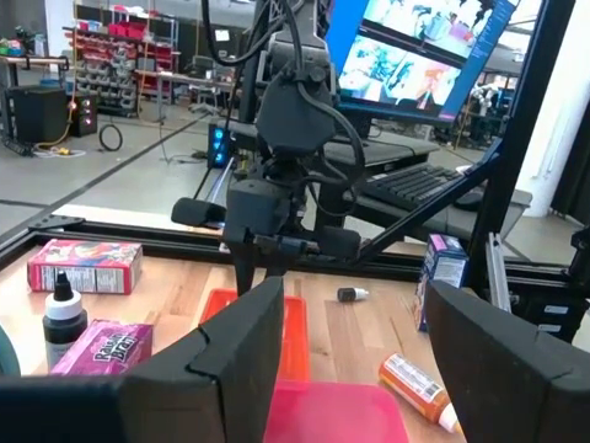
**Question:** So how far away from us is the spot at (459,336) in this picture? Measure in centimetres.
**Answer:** About 8.3 cm.

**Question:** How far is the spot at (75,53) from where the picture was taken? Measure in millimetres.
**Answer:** The camera is 4723 mm from the spot at (75,53).

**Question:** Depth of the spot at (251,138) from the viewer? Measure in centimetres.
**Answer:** 106.6 cm from the camera.

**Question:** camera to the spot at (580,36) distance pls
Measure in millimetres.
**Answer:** Maybe 3308 mm.

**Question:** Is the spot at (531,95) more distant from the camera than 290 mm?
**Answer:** yes

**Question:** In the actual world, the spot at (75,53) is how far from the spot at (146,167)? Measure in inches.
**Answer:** That's roughly 74.9 in.

